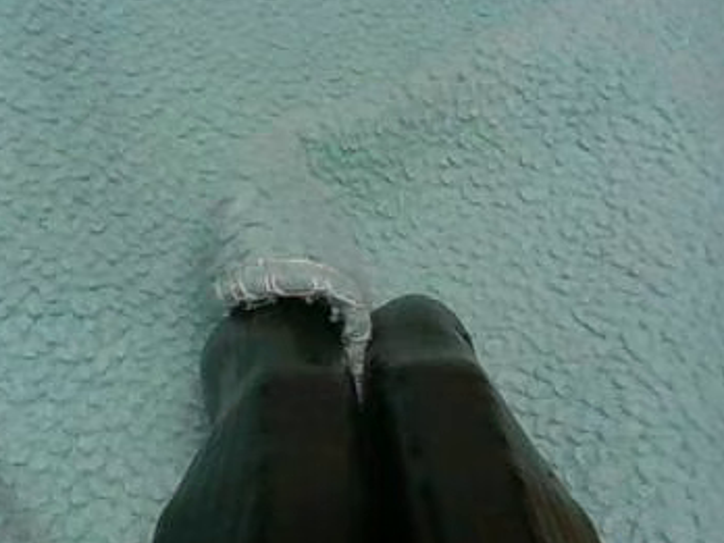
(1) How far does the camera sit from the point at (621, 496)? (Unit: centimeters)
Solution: 10
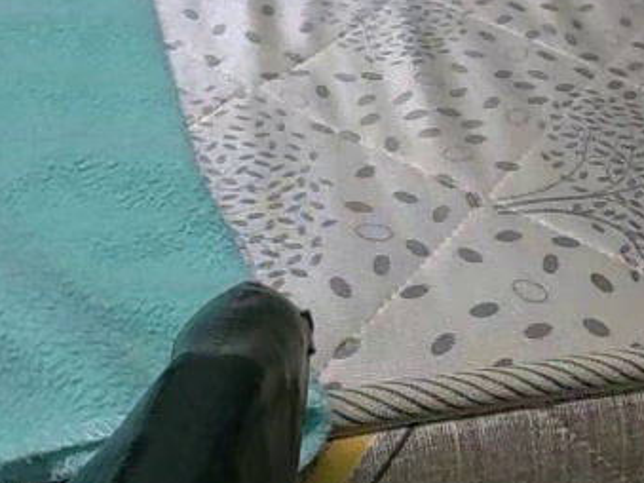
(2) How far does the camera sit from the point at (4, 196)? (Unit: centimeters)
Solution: 24
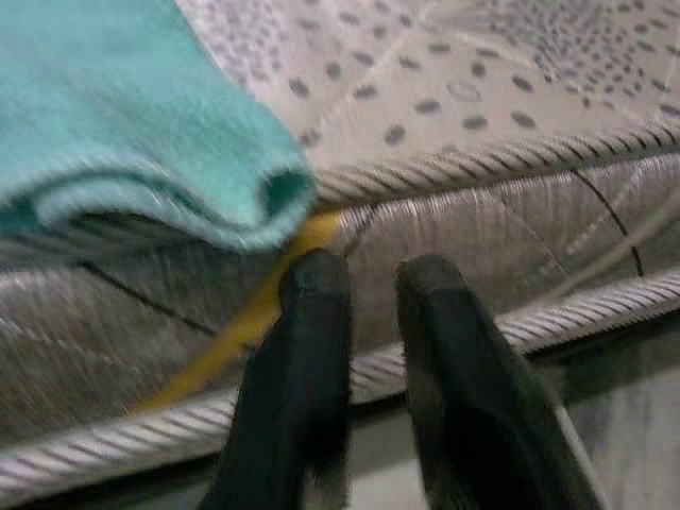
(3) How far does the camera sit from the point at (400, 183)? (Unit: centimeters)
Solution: 12
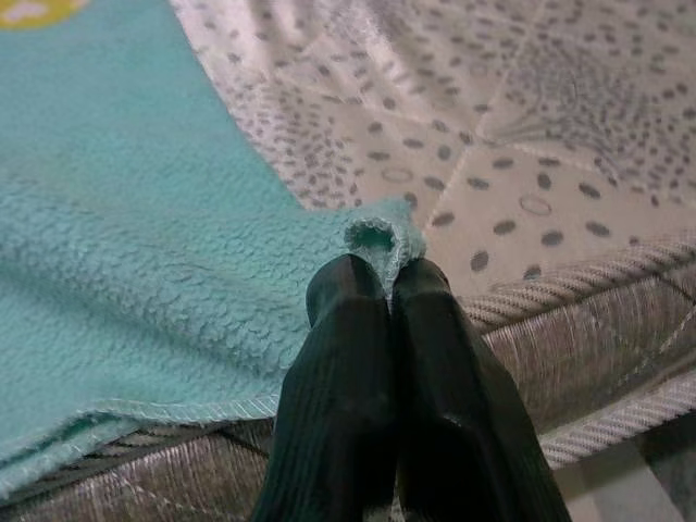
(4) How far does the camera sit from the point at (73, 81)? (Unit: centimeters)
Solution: 19
